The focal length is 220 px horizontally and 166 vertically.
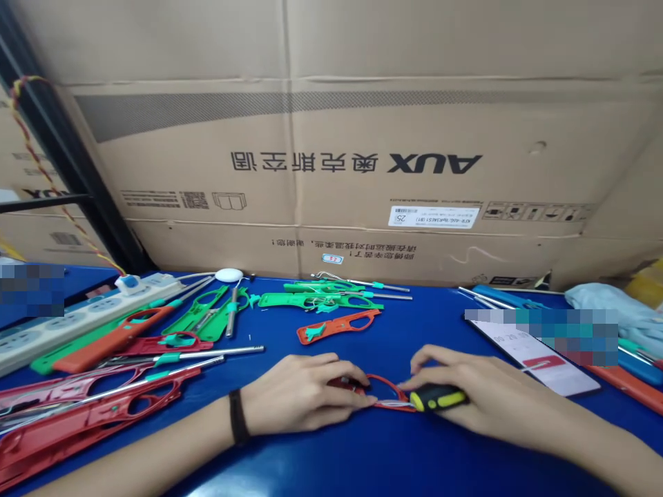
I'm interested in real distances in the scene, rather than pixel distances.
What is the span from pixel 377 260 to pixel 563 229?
33.6 centimetres

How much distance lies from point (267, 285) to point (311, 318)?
154 mm

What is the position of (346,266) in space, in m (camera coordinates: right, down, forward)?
(0.031, 0.052, 0.476)

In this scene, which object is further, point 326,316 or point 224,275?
point 224,275

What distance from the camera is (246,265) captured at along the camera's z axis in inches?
19.81

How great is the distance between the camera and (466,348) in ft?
1.09

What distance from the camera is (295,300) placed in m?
0.41

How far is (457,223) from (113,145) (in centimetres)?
61.1

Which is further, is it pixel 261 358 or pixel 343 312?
pixel 343 312

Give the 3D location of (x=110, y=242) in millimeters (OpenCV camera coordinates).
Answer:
(-464, -15, 461)

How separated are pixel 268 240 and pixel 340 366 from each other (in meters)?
0.32

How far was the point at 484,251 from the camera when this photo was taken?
0.43 m

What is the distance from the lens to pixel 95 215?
0.43m

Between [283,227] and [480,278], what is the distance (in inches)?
17.32

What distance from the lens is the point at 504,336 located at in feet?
1.15

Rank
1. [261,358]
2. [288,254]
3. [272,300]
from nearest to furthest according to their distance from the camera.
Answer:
[261,358], [272,300], [288,254]

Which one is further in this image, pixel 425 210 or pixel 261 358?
pixel 425 210

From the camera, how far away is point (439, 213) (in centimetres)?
38.3

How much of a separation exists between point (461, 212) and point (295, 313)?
0.37 meters

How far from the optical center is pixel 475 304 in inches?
17.00

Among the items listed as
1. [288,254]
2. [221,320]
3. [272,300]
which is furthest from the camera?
[288,254]

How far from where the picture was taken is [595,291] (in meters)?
0.43

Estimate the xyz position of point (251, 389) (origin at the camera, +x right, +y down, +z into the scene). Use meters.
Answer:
(-0.081, 0.188, 0.224)
